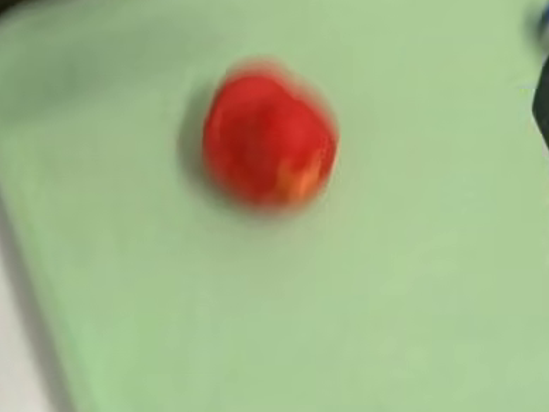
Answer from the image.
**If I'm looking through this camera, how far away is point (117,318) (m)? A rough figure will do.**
roughly 0.30 meters

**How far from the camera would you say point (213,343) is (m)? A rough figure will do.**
roughly 0.30 meters

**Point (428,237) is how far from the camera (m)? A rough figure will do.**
roughly 0.33 meters

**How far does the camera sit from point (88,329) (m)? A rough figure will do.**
roughly 0.30 meters

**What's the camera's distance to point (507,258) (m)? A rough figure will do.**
roughly 0.33 meters

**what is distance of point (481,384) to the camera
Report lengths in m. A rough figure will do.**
roughly 0.31 meters

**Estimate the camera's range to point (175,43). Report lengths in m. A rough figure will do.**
roughly 0.35 meters

